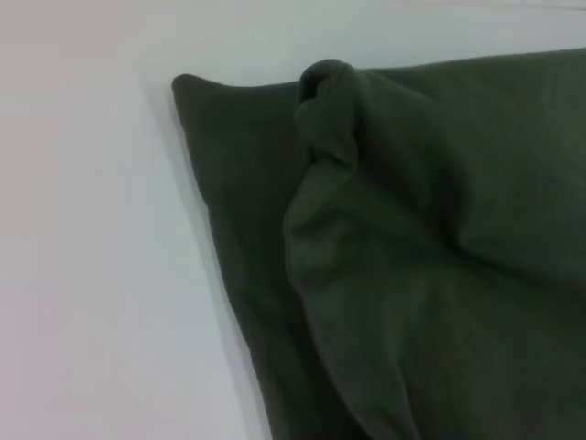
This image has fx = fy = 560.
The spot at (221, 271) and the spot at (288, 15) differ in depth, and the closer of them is the spot at (221, 271).
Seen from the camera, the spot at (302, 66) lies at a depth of 0.290m.
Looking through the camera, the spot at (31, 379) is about 0.190m away.
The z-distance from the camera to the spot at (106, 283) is 0.212m.
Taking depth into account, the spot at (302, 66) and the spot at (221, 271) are 0.125m apart.
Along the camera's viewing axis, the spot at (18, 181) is 0.223m out.
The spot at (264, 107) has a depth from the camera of 0.262m.
